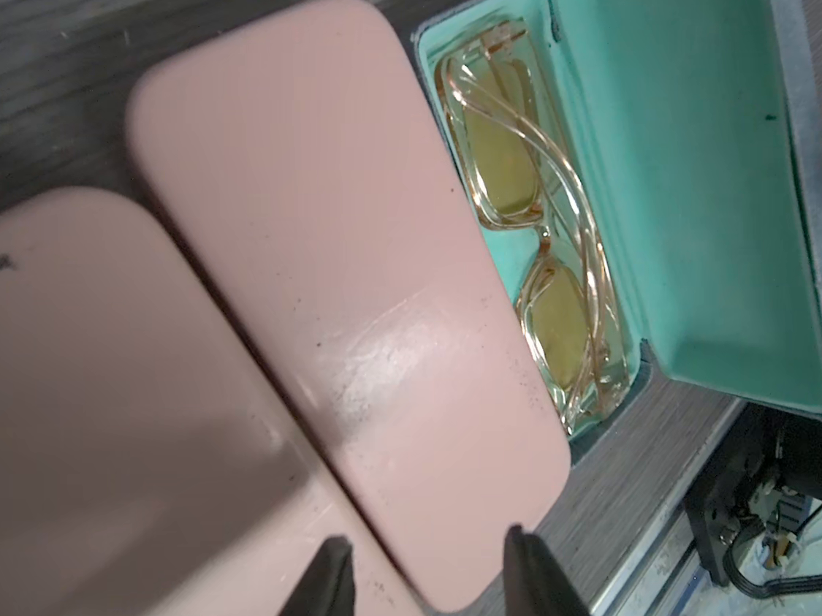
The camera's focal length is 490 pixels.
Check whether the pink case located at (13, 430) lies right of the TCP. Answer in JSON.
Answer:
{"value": false}
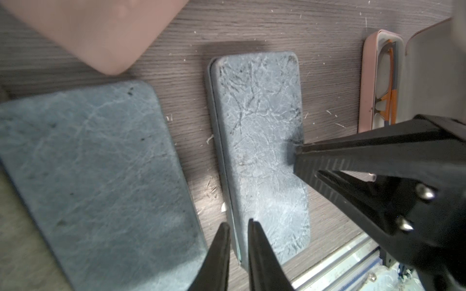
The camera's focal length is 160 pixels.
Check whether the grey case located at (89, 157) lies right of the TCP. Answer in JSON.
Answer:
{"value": false}
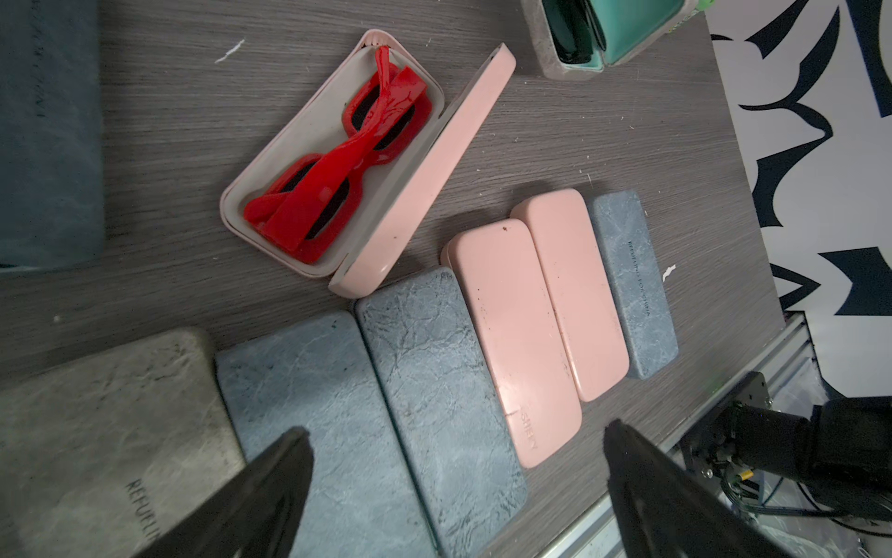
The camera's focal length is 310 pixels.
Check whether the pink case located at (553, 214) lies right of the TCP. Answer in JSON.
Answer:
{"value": true}
